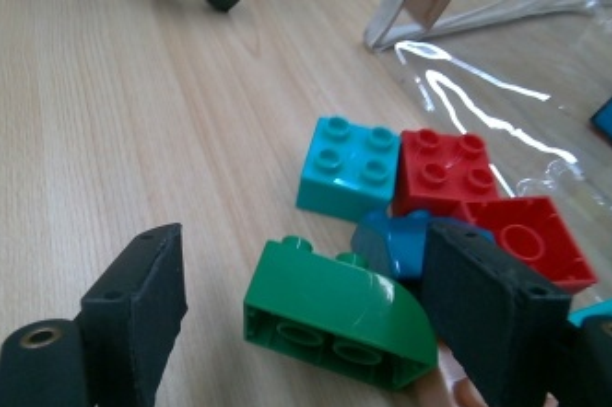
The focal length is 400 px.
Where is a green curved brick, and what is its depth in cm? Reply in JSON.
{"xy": [332, 315], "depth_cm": 9.8}
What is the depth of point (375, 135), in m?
0.146
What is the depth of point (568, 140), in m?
0.179
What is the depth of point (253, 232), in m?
0.146
